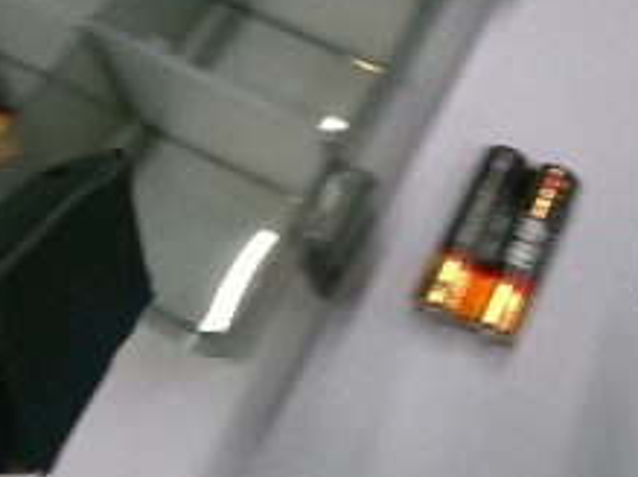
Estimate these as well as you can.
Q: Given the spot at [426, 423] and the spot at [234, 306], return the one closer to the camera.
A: spot at [234, 306]
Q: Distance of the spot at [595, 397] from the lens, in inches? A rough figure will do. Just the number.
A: 6
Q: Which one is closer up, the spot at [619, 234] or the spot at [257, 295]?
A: spot at [257, 295]
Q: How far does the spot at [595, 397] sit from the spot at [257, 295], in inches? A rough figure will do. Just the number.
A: 4
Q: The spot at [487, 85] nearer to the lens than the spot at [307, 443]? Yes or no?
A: No
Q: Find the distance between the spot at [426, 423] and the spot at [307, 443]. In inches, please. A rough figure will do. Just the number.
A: 1
